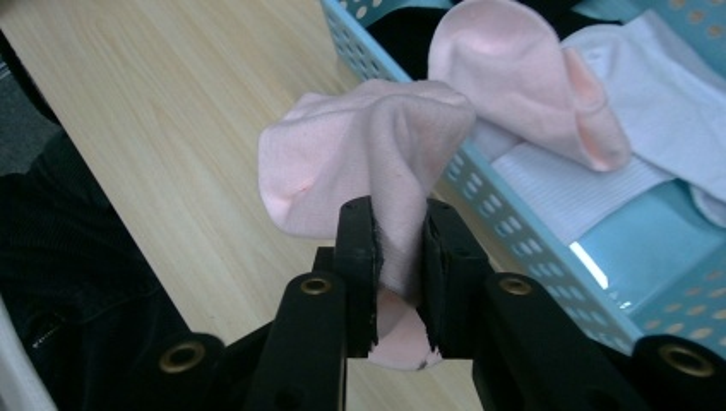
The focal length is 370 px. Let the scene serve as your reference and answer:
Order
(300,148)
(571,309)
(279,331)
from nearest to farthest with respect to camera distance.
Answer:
(279,331) → (300,148) → (571,309)

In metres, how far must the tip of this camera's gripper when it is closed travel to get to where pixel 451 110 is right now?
0.043

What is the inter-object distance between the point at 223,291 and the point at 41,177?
0.700ft

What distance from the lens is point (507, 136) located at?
24.0cm

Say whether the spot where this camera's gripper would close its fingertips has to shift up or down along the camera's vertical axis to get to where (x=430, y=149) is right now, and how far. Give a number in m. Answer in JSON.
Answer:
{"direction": "up", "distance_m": 0.025}

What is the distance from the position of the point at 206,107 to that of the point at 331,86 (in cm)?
9.8

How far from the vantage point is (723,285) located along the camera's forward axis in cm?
19.5

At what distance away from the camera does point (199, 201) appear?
269 mm

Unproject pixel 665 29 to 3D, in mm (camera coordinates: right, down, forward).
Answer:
(209, -121, 256)

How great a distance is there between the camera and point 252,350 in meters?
0.064

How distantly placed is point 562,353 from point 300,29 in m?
0.301

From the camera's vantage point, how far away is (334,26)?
0.753 feet

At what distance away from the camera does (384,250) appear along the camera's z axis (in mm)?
90

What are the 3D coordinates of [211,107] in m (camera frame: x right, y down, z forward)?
(-0.116, -0.076, 0.286)

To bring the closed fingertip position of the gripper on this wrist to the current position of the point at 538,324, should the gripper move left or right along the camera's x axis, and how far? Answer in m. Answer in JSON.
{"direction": "right", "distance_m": 0.019}

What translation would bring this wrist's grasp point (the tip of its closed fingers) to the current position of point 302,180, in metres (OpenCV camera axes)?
(-0.033, -0.016, 0.037)

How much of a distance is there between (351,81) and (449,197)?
0.375ft

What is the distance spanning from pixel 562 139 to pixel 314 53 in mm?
188

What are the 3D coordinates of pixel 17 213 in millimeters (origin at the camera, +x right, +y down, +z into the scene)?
(-284, 7, 305)

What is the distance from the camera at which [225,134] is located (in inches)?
11.01

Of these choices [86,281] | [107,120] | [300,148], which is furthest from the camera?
[86,281]

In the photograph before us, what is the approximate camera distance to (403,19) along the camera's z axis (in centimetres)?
27.4

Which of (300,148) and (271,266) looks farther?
(271,266)

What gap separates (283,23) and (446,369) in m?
0.282

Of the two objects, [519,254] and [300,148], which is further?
[519,254]

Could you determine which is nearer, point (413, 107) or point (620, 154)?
point (413, 107)

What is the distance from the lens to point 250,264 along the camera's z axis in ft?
0.837
